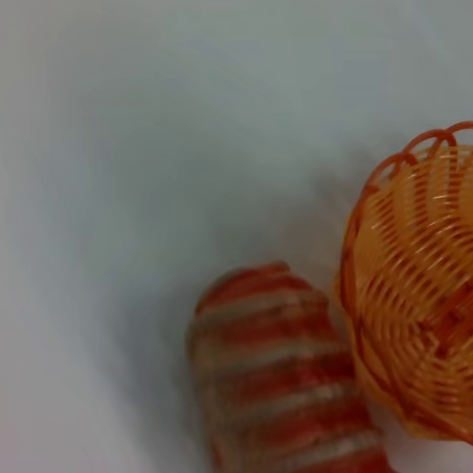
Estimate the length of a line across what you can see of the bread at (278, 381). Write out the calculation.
True span ≈ 5.8 cm
Edge pixels: (197, 400), (353, 364)
Span in pixels = √((353 - 197)² + (400 - 364)²) = 160 px
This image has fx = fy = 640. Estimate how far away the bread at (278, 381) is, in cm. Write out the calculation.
Distance from the camera = focal length × true span / span in pixels = 640 × 5.8 / 160 = 23.2 cm
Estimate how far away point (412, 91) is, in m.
0.360
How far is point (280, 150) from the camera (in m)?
0.310
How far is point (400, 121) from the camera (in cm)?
34.6
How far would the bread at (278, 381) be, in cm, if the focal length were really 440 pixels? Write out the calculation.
Distance from the camera = focal length × true span / span in pixels = 440 × 5.8 / 160 = 15.9 cm
